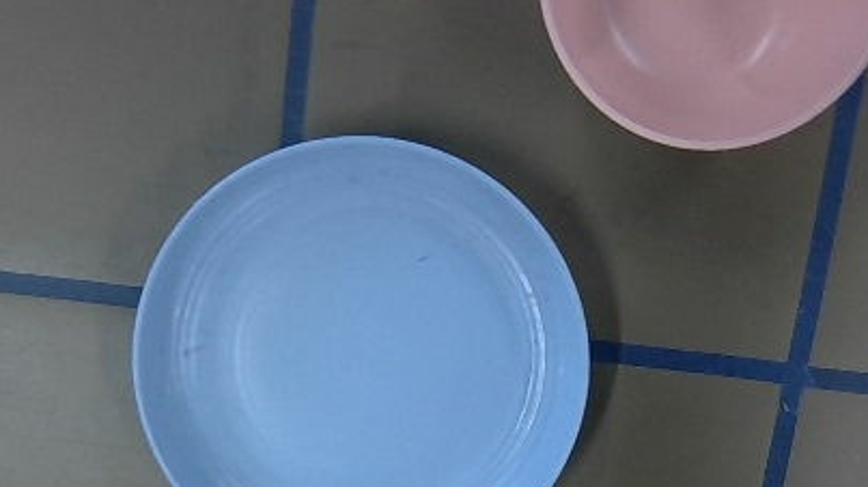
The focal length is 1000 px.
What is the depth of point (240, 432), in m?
0.465
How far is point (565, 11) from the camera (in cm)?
39.3
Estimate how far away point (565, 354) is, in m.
0.446
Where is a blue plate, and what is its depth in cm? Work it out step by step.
Position in the image: (360, 339)
Endpoints: (134, 360), (586, 360)
Apparent size = 586 − 134 = 452 px
True size ≈ 20.1 cm
Distance = focal length × true size ÷ apparent size = 1000 × 20.1 ÷ 452 = 44.5 cm
